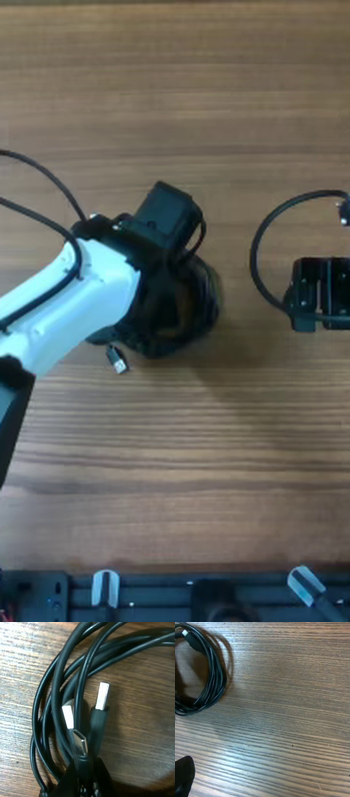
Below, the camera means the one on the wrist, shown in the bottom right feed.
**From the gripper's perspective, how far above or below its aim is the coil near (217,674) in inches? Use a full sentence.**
To bring the jaws onto the coil near (217,674) vertically in the wrist view, the gripper should travel 0.5 in up.

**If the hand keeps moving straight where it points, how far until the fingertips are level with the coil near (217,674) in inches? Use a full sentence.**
The forward offset of the coil near (217,674) from the gripper's fingertips along the gripper's axis is 6.1 in.

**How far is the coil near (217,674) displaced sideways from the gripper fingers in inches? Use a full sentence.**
The side offset from the fingertips to the coil near (217,674) works out to 3.2 in left.

